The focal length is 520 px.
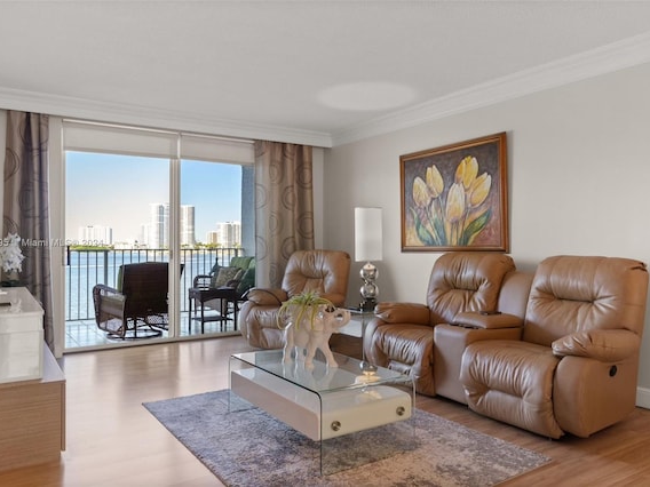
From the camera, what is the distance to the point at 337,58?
12.5 ft

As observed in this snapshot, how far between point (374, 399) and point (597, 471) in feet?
3.64

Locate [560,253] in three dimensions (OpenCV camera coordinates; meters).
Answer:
(1.82, 0.08, 4.00)

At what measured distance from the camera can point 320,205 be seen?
265 inches

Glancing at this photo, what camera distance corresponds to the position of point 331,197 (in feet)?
21.7

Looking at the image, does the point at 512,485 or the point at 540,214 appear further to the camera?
the point at 540,214

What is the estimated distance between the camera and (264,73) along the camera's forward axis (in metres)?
4.13

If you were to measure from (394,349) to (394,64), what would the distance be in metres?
2.16

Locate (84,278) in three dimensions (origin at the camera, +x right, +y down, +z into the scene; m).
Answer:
(-2.87, 0.42, 6.14)

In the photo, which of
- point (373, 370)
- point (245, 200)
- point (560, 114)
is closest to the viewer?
point (373, 370)

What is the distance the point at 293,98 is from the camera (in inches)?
192

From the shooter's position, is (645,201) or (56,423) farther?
(645,201)

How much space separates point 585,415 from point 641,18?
7.80ft

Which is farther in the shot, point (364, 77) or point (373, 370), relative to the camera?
point (364, 77)

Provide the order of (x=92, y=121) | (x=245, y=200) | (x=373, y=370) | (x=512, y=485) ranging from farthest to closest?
(x=245, y=200) → (x=92, y=121) → (x=373, y=370) → (x=512, y=485)

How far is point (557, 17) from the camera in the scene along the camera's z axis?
3.11 meters

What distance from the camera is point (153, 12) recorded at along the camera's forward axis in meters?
3.03

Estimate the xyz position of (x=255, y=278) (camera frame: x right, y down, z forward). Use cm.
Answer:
(-83, 42, 620)

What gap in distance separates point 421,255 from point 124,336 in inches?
132

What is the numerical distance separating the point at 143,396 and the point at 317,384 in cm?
168

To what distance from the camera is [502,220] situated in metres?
4.38

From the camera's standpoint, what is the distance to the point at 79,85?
14.5 feet

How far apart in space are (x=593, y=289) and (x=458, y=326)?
88 cm
